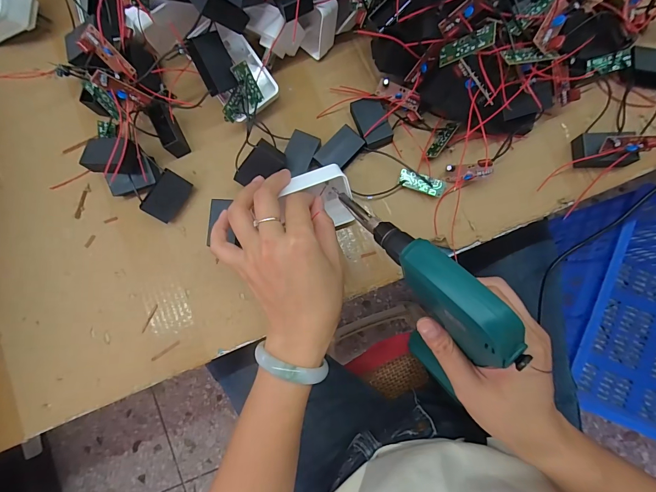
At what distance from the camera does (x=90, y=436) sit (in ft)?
3.52

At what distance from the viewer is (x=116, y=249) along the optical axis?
13.79 inches

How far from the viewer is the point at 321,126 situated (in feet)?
1.14

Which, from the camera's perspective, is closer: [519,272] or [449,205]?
[449,205]

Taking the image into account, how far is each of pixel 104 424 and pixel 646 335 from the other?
5.603 ft

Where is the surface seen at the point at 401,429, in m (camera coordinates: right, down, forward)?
(0.086, 0.214, 0.386)

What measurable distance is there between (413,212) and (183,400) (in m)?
1.06

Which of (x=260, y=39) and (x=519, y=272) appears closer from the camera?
(x=260, y=39)

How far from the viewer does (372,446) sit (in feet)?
1.25

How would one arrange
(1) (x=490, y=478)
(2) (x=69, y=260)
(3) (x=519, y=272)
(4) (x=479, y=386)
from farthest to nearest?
(3) (x=519, y=272) > (2) (x=69, y=260) > (1) (x=490, y=478) > (4) (x=479, y=386)

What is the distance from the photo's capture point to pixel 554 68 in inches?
11.85

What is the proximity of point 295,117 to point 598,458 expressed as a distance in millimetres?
401

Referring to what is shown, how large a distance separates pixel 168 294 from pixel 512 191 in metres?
0.37

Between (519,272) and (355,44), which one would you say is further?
(519,272)

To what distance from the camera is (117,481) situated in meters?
1.06

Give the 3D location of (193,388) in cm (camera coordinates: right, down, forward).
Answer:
(-43.4, 45.8, 106.3)

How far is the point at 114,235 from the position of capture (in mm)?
353

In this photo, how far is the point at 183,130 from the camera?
365mm

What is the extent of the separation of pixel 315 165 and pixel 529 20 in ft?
0.69

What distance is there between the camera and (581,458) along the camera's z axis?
244 mm

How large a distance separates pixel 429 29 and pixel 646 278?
3.825ft

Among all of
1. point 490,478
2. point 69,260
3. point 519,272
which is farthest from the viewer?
point 519,272

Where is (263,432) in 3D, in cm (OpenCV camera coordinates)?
(-5.1, 14.9, 26.4)
